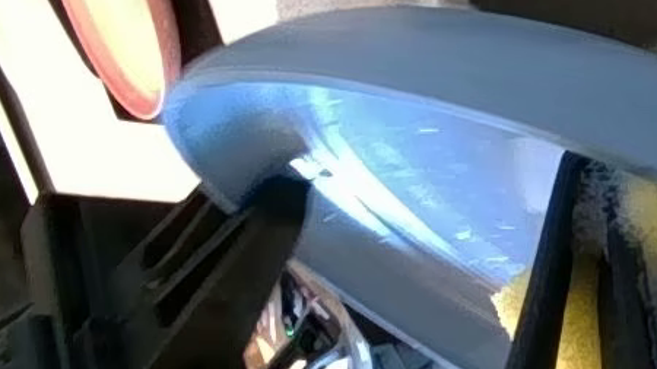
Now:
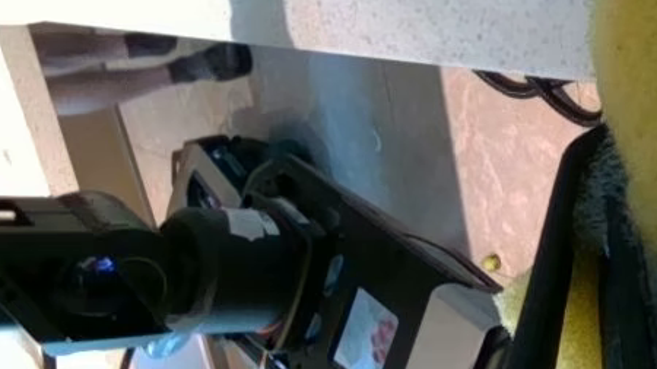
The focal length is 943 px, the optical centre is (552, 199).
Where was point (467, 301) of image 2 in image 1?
out of view
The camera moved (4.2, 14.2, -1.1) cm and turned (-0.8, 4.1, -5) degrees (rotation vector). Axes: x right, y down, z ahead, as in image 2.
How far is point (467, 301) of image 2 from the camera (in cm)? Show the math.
Match in image 1: out of view, so can't triangulate
Depth: about 57.4 cm
